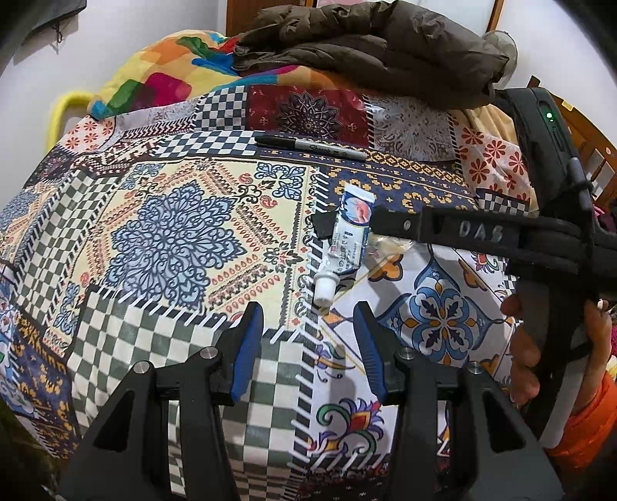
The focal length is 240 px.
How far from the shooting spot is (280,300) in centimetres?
16.0

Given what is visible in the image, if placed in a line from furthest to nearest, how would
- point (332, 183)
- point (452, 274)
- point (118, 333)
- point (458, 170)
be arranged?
point (458, 170)
point (332, 183)
point (452, 274)
point (118, 333)

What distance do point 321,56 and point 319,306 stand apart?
38.0 centimetres

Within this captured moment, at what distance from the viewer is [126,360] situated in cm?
11.4

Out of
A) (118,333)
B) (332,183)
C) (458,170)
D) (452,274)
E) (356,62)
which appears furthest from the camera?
(458,170)

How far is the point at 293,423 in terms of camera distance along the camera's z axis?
11.4cm

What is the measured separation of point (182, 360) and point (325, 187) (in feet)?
0.638

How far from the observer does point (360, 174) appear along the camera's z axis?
0.810 ft

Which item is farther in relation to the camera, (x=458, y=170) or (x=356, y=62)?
(x=458, y=170)

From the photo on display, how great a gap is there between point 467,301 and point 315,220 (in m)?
0.156

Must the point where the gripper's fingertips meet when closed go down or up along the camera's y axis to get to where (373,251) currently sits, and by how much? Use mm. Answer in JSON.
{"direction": "up", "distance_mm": 33}

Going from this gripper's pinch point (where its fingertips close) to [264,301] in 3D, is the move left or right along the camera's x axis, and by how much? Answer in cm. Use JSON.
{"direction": "left", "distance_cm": 3.0}

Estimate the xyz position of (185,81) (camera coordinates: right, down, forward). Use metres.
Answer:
(-0.274, -0.372, 0.375)

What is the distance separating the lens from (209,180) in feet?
0.719

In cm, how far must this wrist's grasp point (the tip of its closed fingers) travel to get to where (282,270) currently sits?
5.0

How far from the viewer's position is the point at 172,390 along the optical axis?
0.187 ft

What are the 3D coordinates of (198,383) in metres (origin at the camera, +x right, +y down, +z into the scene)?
(-0.034, 0.041, 0.058)

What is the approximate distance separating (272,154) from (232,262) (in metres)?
0.142

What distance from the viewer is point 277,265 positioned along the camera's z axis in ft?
0.575

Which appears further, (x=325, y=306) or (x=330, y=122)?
(x=330, y=122)

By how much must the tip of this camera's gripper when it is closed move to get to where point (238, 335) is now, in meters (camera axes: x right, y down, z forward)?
(-0.028, 0.000, -0.043)

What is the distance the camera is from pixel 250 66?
1.263ft

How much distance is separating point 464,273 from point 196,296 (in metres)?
0.231

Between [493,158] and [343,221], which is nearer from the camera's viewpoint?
[343,221]

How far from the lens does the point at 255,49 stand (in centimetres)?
39.8

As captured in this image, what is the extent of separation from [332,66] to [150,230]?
1.173ft

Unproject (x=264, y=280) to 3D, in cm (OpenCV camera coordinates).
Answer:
(-3.2, 2.3, 16.7)
